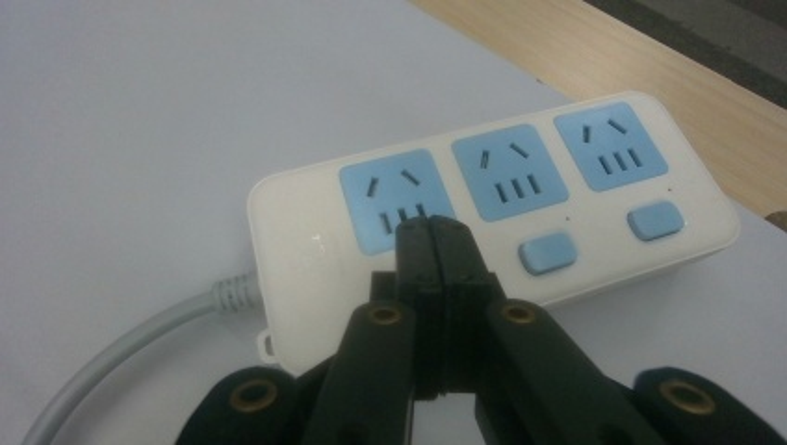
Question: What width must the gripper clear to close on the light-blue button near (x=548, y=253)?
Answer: 1.1 centimeters.

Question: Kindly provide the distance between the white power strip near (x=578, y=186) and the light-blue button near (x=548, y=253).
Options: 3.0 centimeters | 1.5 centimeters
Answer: 3.0 centimeters

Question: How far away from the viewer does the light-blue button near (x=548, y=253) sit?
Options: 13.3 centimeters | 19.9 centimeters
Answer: 13.3 centimeters

